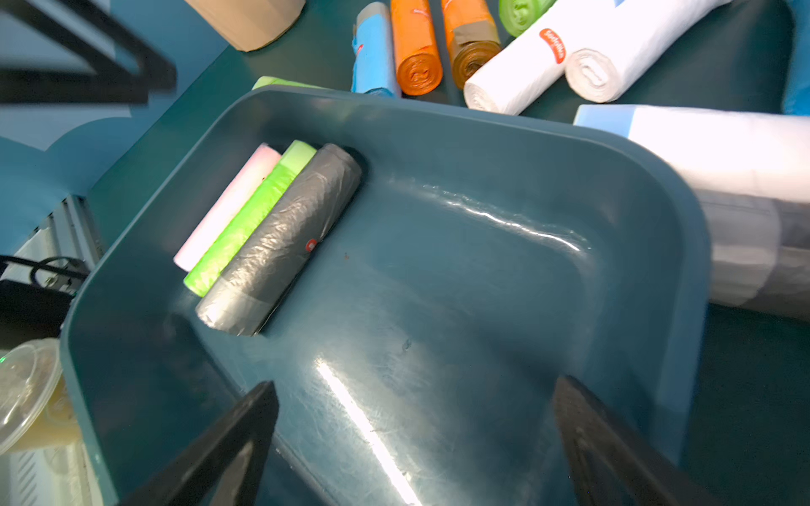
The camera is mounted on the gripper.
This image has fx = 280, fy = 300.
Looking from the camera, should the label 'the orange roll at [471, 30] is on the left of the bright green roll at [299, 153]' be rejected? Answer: yes
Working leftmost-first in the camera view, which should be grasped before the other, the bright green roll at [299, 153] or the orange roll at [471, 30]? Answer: the bright green roll
